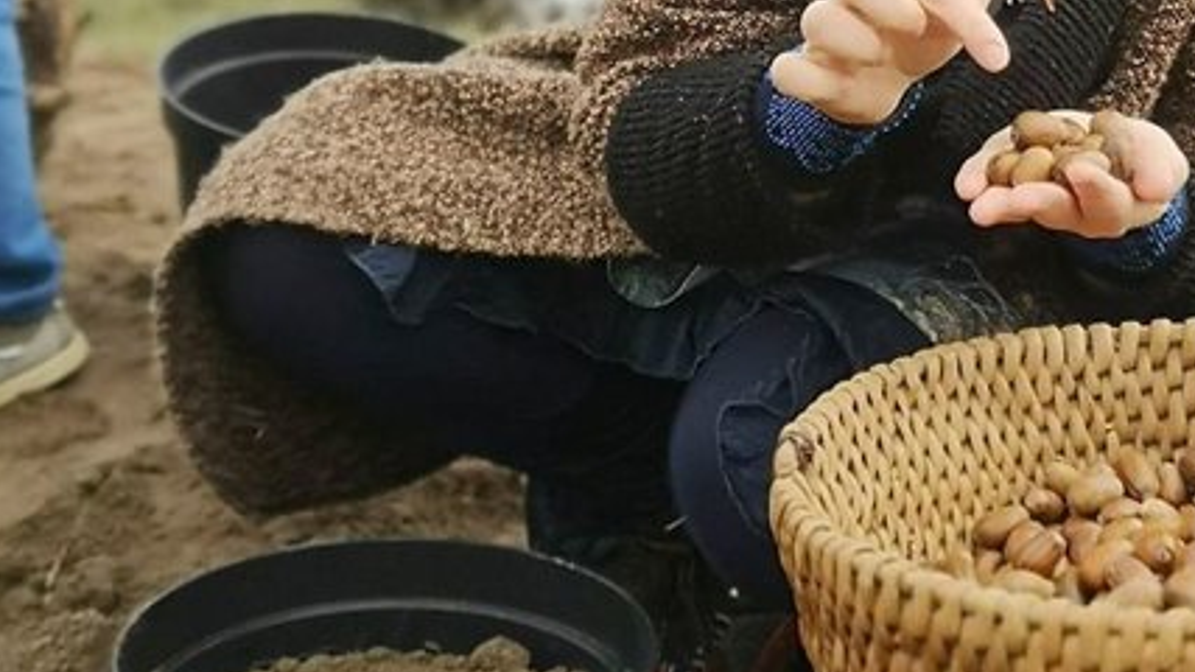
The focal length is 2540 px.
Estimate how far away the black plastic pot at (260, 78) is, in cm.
335.7
